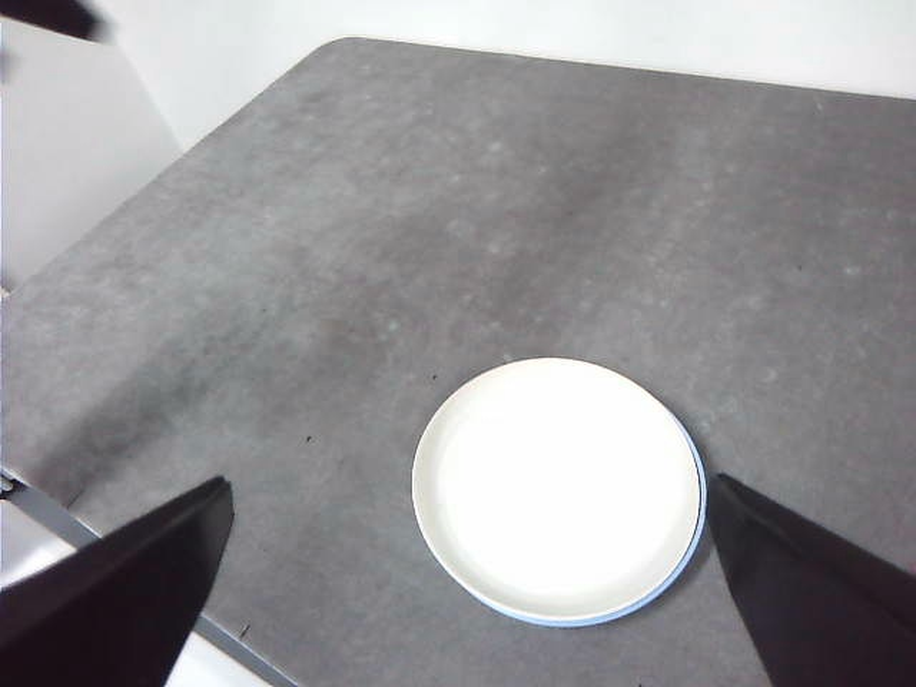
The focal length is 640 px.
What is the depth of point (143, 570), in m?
0.095
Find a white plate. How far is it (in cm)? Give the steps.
Position in the image: (561, 483)
Edges: (457, 391), (659, 592)
Size in the image = sqrt((659 - 457)^2 + (592 - 391)^2) = 285 px
Real size ≈ 21.4 cm
Distance = focal length * real size / size in the image = 640 * 21.4 / 285 = 48.1 cm
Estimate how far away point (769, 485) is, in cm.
46.0
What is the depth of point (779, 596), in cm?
9.8
